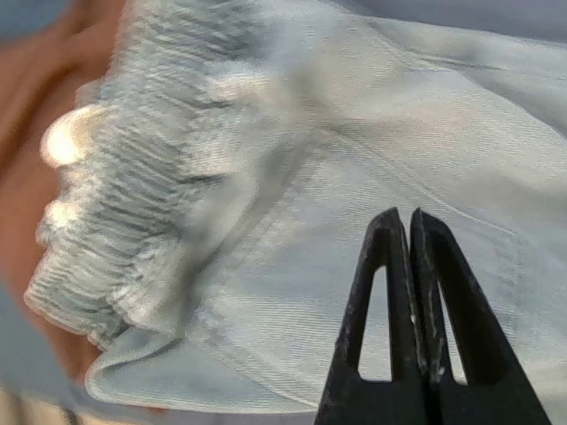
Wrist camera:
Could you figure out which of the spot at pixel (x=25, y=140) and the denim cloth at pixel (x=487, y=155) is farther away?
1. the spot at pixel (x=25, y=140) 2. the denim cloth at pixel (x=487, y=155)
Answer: 1. the spot at pixel (x=25, y=140)
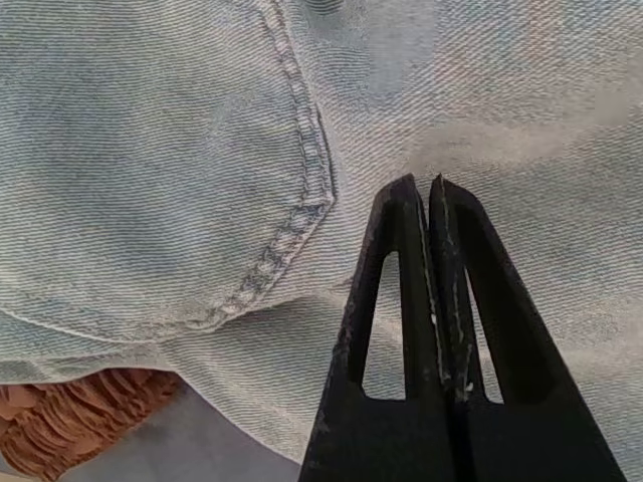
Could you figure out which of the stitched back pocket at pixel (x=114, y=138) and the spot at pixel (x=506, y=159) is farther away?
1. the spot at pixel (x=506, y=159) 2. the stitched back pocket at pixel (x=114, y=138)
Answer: 2. the stitched back pocket at pixel (x=114, y=138)
